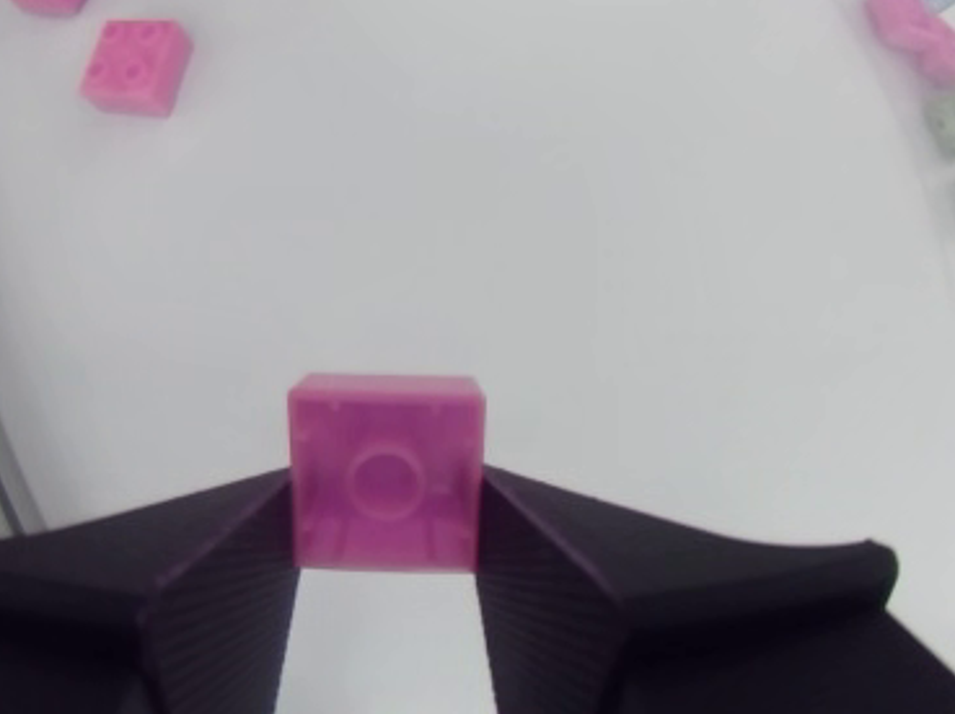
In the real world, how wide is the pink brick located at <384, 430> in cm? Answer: 3.0 centimetres
